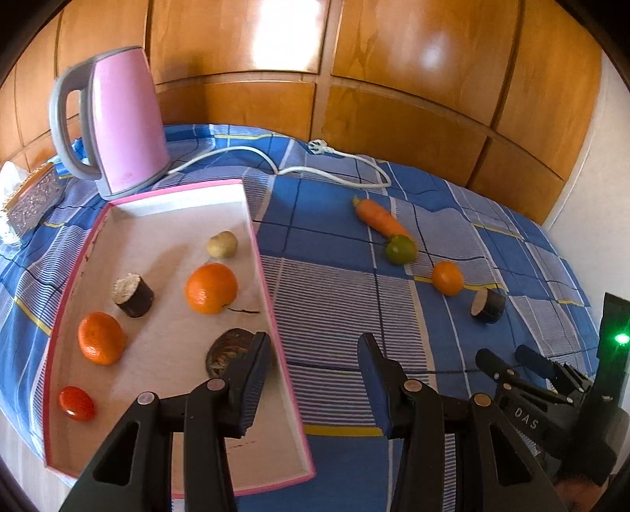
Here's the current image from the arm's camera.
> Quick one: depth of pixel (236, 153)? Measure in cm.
It's roughly 38.7 centimetres from the lens.
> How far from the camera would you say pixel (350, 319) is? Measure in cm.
19.9 centimetres from the camera.
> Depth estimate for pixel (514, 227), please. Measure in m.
The camera is 0.390 metres from pixel (514, 227).
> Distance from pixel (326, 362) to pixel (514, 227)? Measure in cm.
Best guess: 51.8 centimetres.
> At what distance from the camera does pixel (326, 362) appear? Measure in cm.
Around 16.9 centimetres.
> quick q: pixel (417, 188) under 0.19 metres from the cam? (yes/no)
no
